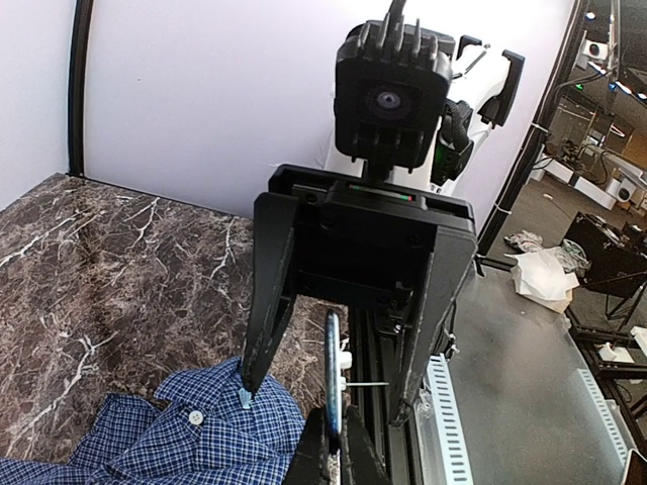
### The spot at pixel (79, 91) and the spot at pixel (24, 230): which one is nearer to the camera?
The spot at pixel (24, 230).

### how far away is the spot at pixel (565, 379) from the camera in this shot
502 mm.

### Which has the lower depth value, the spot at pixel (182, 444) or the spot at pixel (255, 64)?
The spot at pixel (182, 444).

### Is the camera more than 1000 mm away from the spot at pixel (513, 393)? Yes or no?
No.

